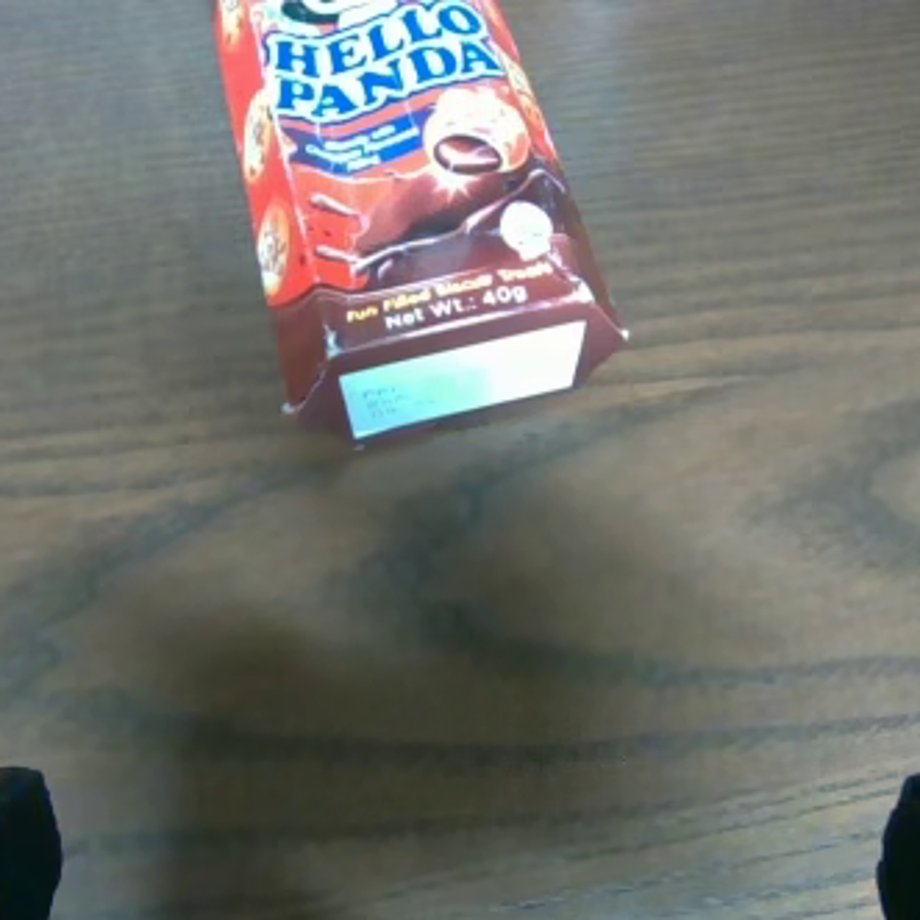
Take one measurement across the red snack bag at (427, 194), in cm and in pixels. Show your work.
True size ≈ 7.1 cm
Opposite edges: (255, 228), (560, 168)
Size in the image = √((560 − 255)² + (228 − 168)²) = 311 px
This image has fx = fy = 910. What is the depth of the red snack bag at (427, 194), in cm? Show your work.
Distance from the camera = focal length × true size / size in the image = 910 × 7.1 / 311 = 20.8 cm
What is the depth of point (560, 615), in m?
0.208
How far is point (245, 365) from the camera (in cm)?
22.9
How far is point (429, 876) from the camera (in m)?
0.187
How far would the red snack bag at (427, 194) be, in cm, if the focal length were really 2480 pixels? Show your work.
Distance from the camera = focal length × true size / size in the image = 2480 × 7.1 / 311 = 56.6 cm
